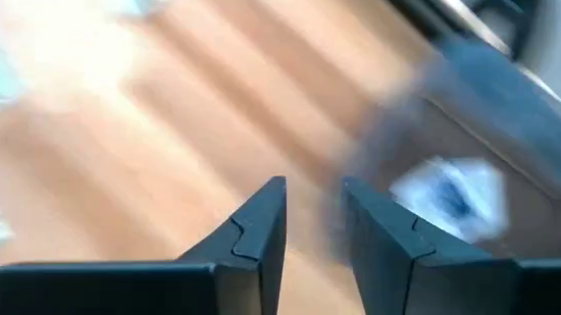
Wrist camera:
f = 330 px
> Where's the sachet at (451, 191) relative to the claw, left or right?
Pretty sure it's right.
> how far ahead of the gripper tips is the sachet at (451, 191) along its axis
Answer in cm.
Around 11.7cm to go.
